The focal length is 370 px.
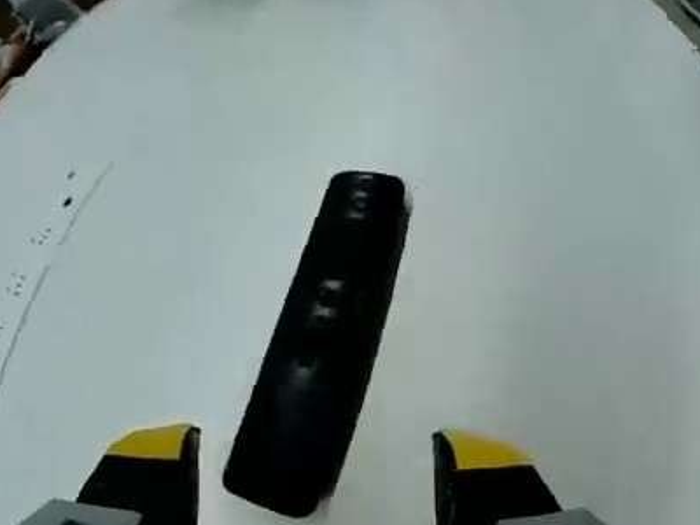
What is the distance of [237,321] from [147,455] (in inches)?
3.29

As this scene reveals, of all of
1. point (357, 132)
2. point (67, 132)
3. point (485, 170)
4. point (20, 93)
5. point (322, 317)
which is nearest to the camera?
point (322, 317)

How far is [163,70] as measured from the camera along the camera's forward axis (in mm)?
290

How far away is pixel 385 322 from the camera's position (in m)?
0.16

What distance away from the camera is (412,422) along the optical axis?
135 millimetres

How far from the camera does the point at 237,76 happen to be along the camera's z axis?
26.0 cm

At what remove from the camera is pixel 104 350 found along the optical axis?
0.16m

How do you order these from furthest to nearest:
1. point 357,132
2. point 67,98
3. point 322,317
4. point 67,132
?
point 67,98, point 67,132, point 357,132, point 322,317

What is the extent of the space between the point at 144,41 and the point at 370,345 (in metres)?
0.45

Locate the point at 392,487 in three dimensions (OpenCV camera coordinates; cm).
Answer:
(1.8, 8.7, 12.4)

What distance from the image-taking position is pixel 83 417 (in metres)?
0.14

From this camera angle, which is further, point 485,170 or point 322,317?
point 485,170

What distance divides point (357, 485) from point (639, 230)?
0.19m

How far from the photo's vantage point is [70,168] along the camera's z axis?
242mm

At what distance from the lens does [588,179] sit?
0.581 feet

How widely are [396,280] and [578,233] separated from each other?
9.9 cm

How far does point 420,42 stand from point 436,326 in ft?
0.74

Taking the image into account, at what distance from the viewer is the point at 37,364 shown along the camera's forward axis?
0.16 meters

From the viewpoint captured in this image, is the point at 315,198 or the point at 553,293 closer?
the point at 553,293

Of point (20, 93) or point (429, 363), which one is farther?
point (20, 93)

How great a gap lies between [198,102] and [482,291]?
0.24 metres

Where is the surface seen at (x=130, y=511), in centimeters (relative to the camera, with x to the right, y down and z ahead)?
(-5.1, 6.1, 6.3)

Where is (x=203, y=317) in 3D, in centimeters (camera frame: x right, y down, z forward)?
(-6.9, 2.7, 16.6)
